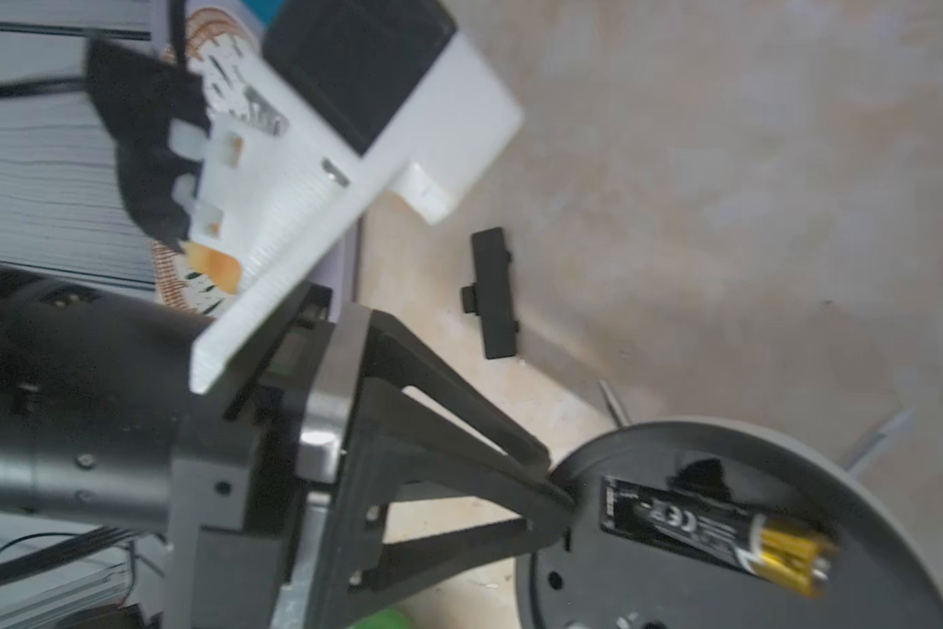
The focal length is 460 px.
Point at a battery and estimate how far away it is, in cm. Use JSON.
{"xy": [726, 534], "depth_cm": 11.8}
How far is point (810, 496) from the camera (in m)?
0.11
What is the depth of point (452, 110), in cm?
8.7
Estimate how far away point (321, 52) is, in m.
0.08
